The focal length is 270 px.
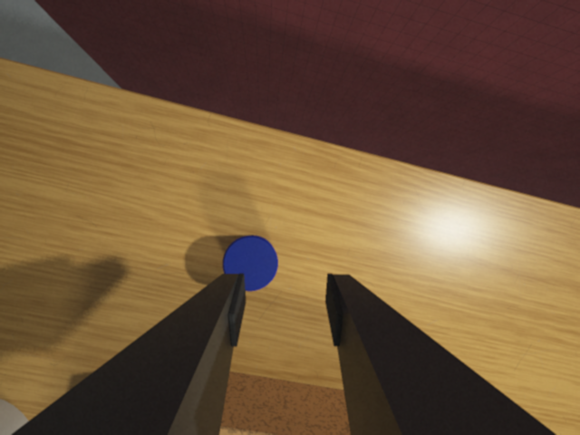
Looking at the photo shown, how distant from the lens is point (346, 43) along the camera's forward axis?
1.295ft

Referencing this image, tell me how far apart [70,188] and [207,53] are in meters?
0.392

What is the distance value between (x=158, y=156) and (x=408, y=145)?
24.78 inches

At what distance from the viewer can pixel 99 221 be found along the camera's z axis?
0.218 m

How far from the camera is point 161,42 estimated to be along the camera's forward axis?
1.608 ft

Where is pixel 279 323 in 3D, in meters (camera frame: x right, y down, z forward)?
(-0.009, 0.089, 0.228)

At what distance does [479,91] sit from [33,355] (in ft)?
2.057

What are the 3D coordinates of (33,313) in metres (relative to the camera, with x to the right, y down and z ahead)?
(-0.199, 0.074, 0.210)

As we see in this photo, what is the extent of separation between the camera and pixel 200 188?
227 mm

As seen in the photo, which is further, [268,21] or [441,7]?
[268,21]

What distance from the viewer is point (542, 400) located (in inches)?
9.73

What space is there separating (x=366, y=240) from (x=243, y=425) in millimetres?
161

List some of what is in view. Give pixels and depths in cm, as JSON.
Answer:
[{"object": "cylinder", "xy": [251, 261], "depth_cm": 19.1}]

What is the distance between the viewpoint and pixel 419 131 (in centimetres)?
60.4

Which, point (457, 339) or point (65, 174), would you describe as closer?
point (65, 174)

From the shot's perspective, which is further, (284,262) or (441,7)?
(441,7)

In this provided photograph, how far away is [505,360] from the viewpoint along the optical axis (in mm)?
246

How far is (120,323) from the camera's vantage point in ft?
0.707
